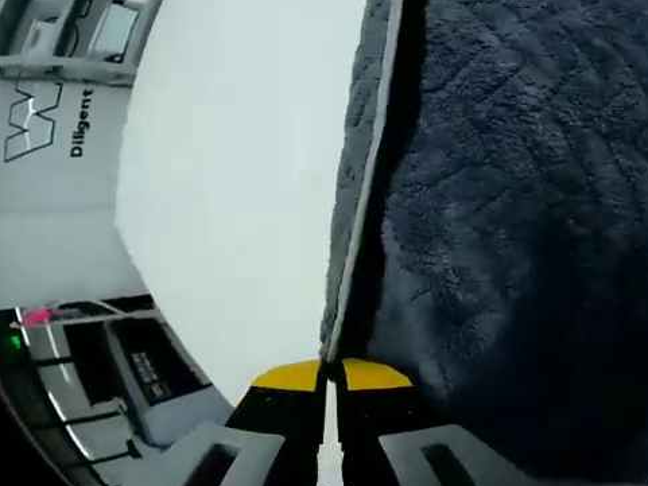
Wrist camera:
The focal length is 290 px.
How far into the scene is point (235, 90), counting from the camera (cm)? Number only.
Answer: 20.7
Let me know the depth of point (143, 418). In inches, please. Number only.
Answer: 46.6
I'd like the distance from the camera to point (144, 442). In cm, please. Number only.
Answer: 117.8
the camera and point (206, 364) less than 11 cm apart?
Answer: No
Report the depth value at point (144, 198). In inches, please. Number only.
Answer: 15.7
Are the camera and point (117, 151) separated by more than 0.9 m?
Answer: Yes
